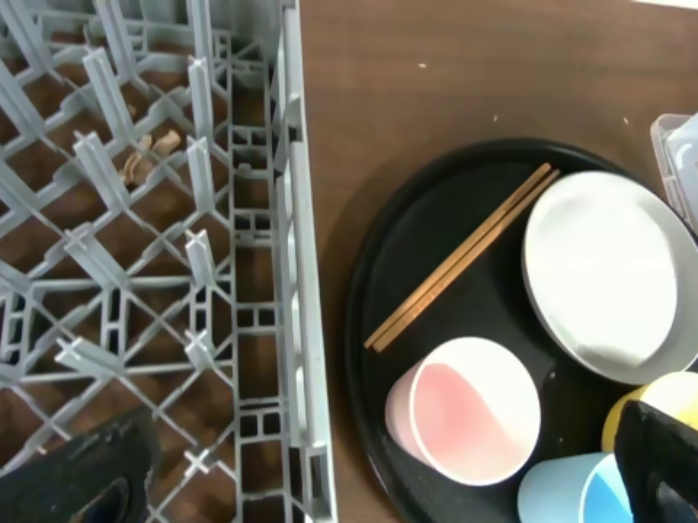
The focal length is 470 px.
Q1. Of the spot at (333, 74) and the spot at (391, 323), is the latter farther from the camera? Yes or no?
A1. no

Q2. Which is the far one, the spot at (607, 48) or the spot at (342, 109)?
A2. spot at (607, 48)

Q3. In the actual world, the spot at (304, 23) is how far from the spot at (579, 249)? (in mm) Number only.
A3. 314

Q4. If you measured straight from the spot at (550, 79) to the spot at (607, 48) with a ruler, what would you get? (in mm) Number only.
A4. 106

